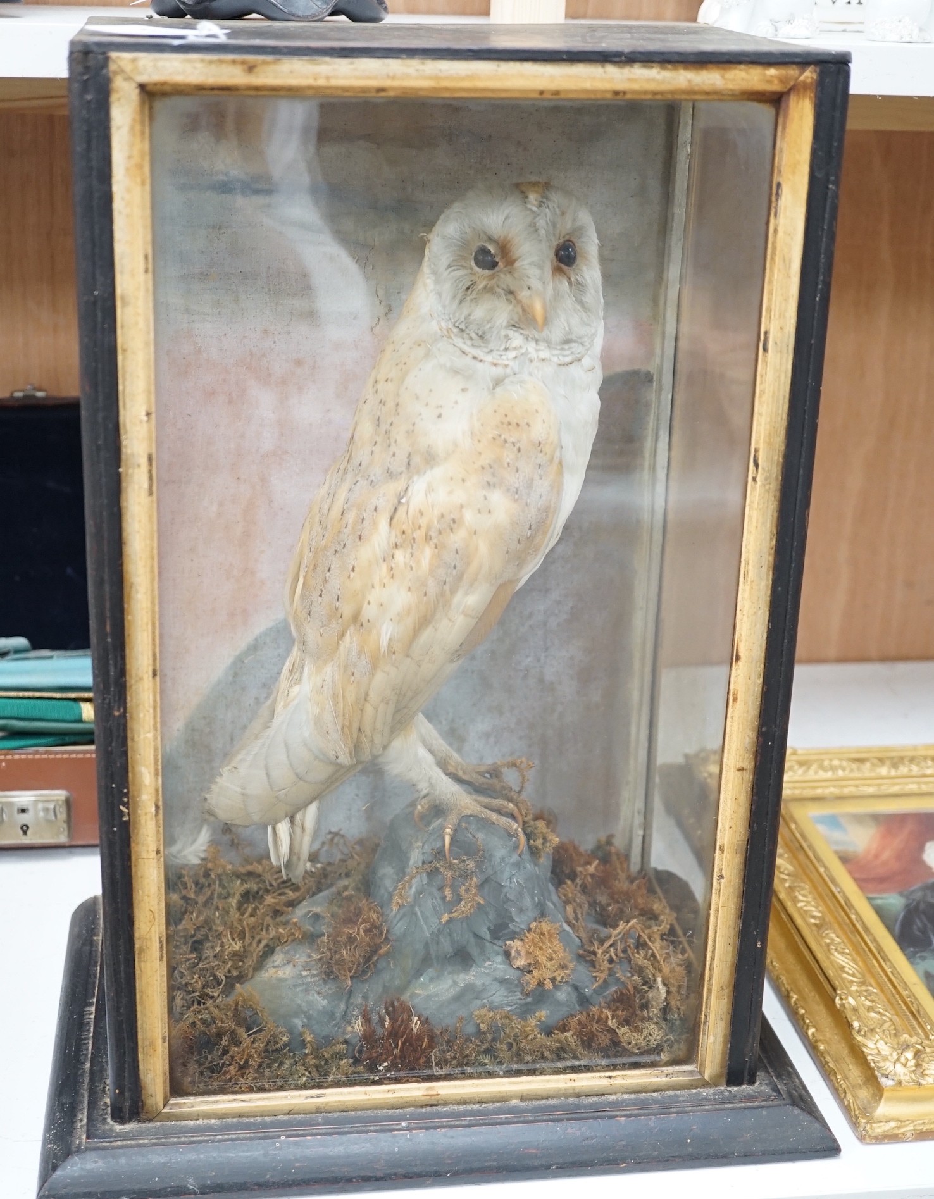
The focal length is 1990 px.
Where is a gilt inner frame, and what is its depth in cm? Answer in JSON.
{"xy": [145, 484], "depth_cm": 89.0}
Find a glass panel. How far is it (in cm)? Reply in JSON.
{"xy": [440, 572], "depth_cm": 94.6}
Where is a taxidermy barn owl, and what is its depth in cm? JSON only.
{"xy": [432, 519], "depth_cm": 93.5}
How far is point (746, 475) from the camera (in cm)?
93.1
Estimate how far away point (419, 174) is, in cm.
90.0
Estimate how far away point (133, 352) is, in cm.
87.0
